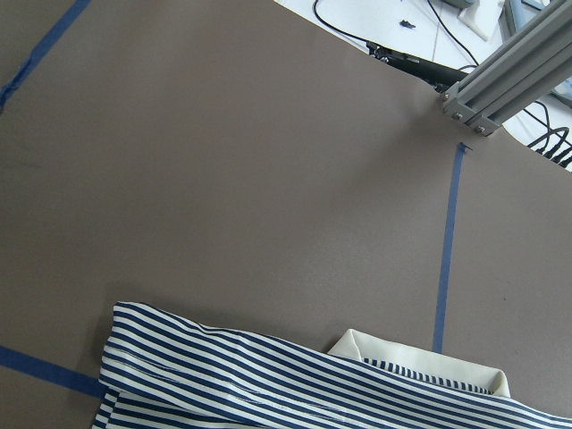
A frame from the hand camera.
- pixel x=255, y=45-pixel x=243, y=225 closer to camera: pixel x=243, y=225
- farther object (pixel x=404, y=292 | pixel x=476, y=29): pixel x=476, y=29
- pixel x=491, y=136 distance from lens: 49.6 cm
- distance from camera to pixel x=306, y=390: 30.2 cm
